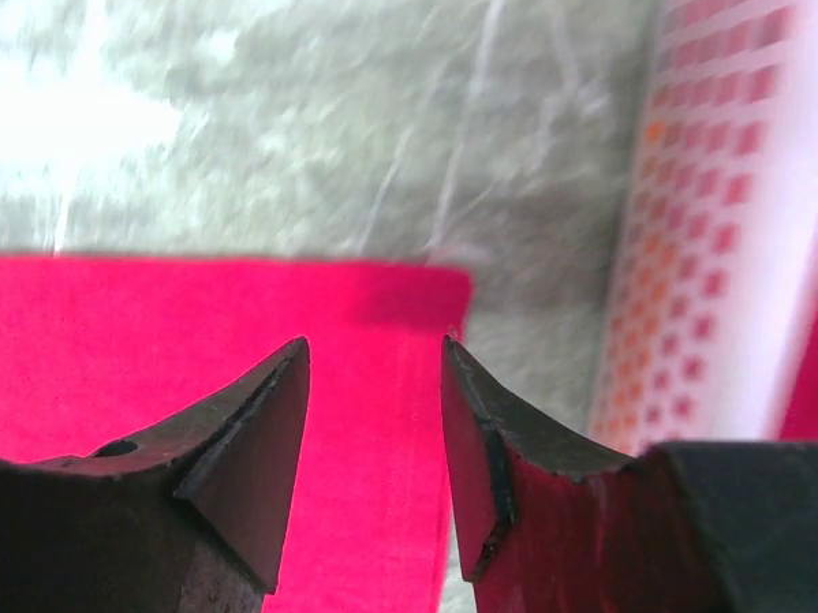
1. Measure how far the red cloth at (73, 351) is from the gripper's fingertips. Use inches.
4.1 inches
